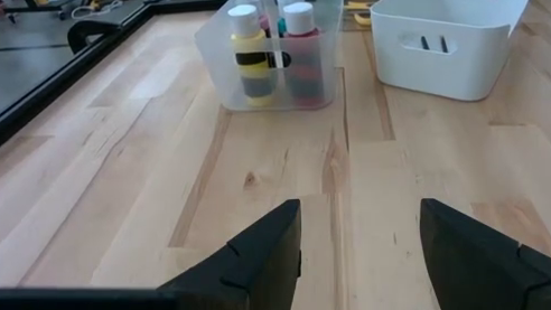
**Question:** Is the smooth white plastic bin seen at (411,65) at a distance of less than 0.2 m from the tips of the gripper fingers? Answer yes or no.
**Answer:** no

